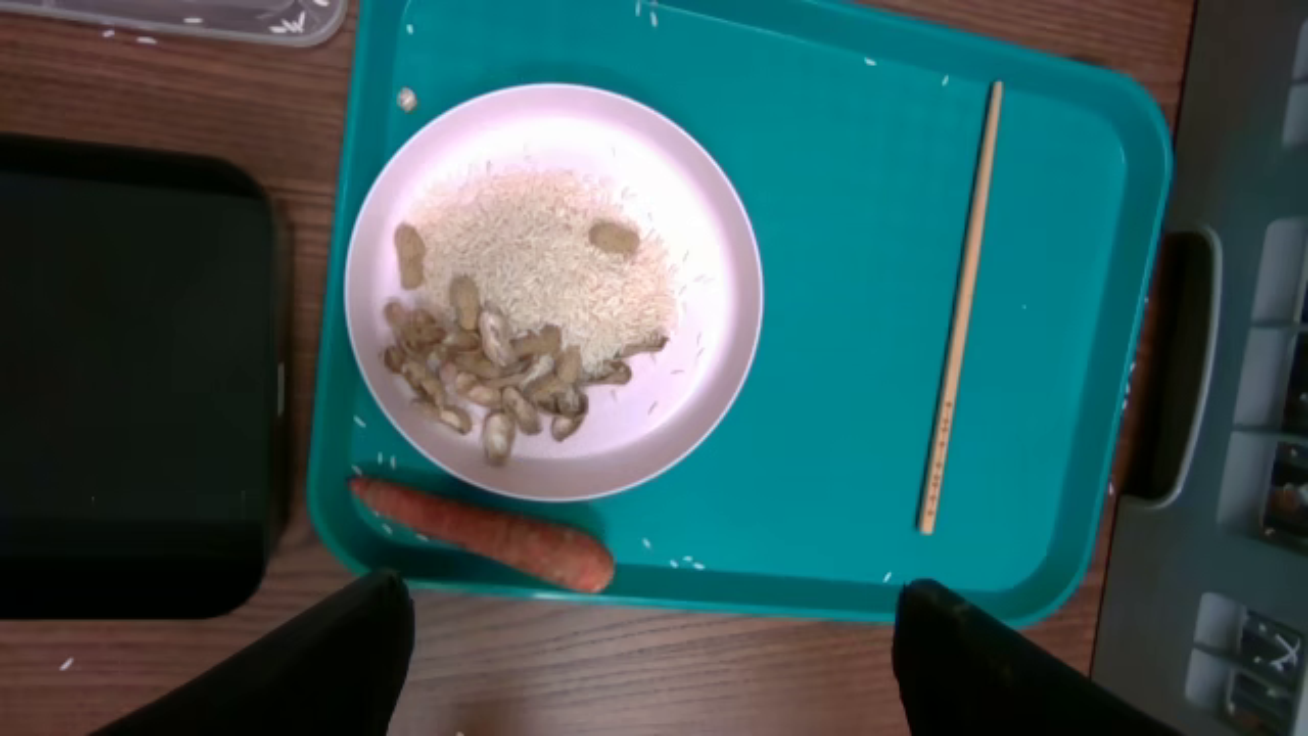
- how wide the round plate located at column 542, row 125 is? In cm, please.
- 18.6 cm
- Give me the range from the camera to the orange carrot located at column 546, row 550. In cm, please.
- 30.2 cm
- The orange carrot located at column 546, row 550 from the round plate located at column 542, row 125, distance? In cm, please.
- 19.2 cm
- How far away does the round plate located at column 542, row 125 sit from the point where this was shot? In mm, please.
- 298 mm
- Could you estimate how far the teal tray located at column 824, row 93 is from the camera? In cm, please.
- 32.9 cm
